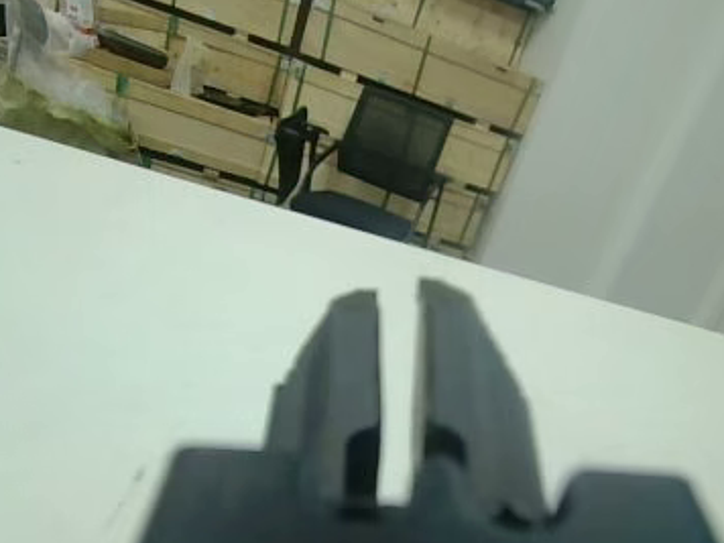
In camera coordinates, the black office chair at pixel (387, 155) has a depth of 258.1 cm.
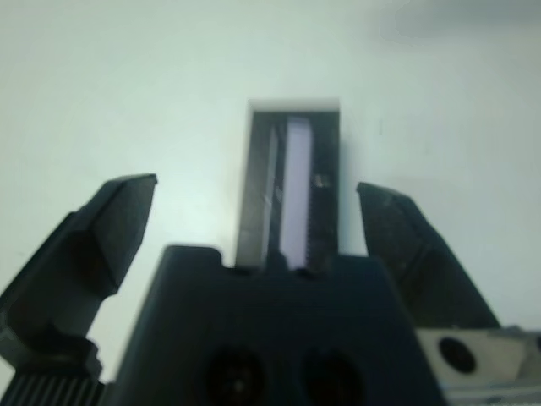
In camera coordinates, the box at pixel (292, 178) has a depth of 14.9 cm.
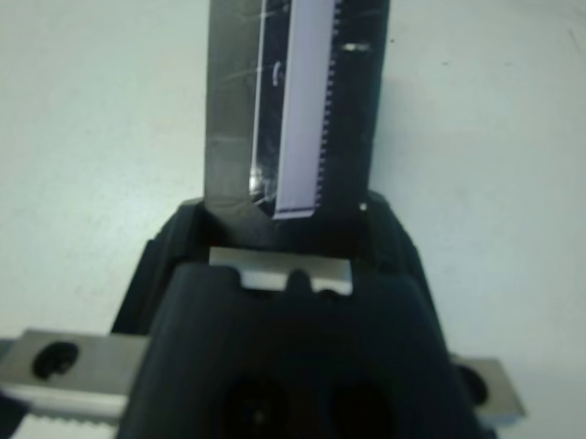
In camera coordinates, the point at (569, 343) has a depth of 11.7 cm.
